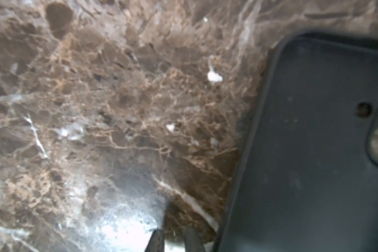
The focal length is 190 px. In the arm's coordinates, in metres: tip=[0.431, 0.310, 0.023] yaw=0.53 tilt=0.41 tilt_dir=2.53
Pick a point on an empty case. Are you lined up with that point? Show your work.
Empty case: at (311, 169)
Spot straight below the gripper: (175, 231)
Gap right in the picture ≈ 0.063 m
Gap up in the picture ≈ 0.035 m
Picture right, in the arm's axes = (cos(yaw), sin(yaw)) = (cos(0.53), sin(0.53)) = (0.863, 0.506)
Picture up, in the arm's axes = (-sin(yaw), cos(yaw)) = (-0.506, 0.863)
Move = gap right * picture right + gap up * picture up = 0.063 * (0.863, 0.506) + 0.035 * (-0.506, 0.863) = (0.037, 0.062) m
Target = tip + move = (0.431, 0.310) + (0.037, 0.062) = (0.468, 0.372) m
Length of the move = sqrt(0.037^2 + 0.062^2) = 0.072 m
Lined up (within 0.02 m)? 0.072 >= 0.02, so no
